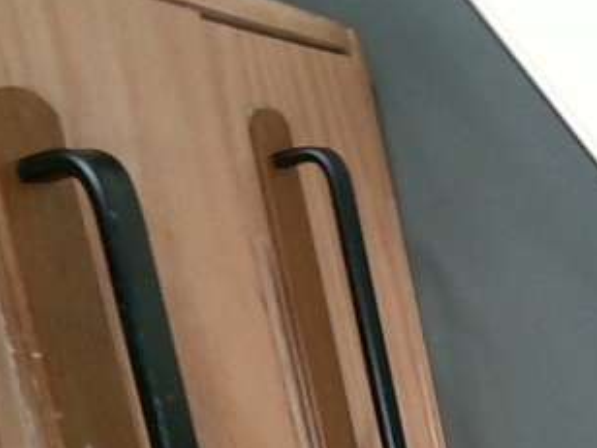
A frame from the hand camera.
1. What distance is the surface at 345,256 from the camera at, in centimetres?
34.0
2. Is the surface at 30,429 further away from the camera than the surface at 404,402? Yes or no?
no
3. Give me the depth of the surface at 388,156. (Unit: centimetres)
46.9
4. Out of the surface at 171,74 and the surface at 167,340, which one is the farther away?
surface at 171,74
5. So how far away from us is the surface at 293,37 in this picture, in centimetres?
40.7
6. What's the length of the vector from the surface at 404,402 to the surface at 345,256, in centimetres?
13.0
